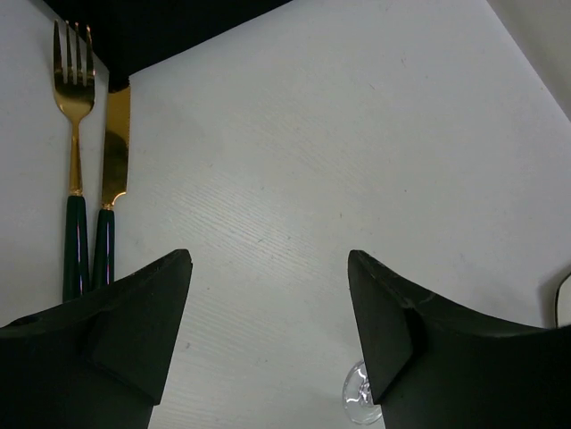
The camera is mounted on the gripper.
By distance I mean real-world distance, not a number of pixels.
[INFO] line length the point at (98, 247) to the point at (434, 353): 22.2 centimetres
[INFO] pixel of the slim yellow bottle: slim yellow bottle not found
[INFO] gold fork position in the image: (73, 99)
